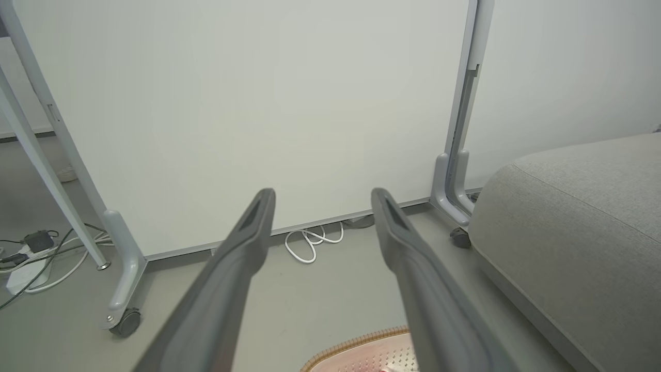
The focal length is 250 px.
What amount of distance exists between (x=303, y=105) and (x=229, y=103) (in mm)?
174

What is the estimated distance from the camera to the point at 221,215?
27.78 inches

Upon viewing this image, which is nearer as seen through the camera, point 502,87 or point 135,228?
point 135,228

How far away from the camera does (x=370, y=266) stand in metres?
0.730

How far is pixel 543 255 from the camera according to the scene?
0.440 metres

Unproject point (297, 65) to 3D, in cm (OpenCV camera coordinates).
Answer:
(-7.9, -26.0, 58.2)

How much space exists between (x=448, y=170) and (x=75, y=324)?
116.2cm

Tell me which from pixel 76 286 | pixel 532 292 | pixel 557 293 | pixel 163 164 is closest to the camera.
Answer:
pixel 557 293

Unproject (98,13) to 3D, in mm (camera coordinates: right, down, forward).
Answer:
(-439, -309, 447)

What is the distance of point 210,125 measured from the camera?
59.1 centimetres

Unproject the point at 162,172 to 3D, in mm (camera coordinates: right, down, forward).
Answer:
(-414, -13, 611)

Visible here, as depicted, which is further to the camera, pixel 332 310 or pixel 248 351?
pixel 332 310

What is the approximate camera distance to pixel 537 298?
458 mm

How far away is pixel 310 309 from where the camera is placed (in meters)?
0.624

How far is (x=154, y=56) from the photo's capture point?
502mm

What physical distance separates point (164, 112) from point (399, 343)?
2.162ft

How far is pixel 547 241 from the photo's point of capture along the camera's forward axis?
1.416 ft

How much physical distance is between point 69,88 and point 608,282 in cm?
100.5

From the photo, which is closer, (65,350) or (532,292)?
(532,292)

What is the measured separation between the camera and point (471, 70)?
706 millimetres

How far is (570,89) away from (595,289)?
779 millimetres

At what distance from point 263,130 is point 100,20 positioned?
0.369 metres

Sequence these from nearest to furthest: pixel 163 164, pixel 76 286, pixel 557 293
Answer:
pixel 557 293
pixel 163 164
pixel 76 286
